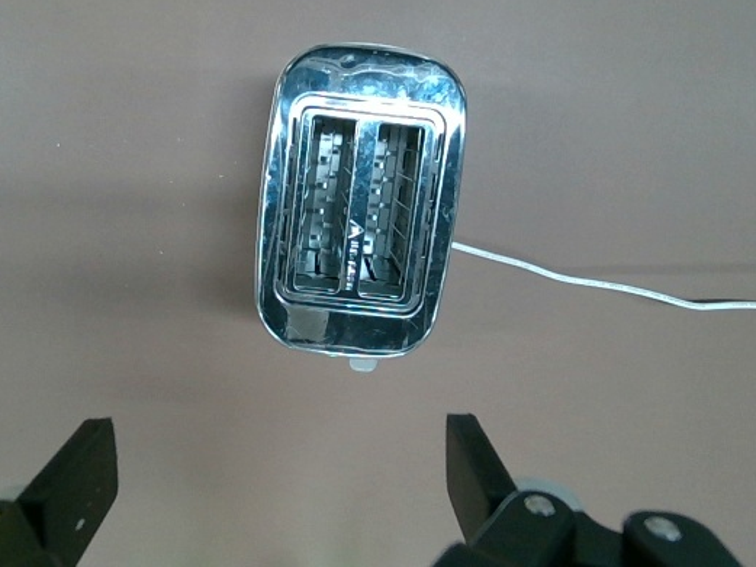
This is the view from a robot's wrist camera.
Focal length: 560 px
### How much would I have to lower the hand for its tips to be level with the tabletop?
approximately 46.3cm

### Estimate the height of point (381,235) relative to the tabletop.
approximately 12.3cm

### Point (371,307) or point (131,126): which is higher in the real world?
point (371,307)

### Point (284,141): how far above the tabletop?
approximately 17.9cm

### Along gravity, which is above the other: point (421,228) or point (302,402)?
point (421,228)

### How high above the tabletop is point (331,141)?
approximately 13.6cm

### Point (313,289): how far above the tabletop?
approximately 17.5cm

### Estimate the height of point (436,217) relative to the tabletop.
approximately 17.5cm

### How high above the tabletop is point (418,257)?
approximately 17.4cm

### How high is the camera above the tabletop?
approximately 61.6cm

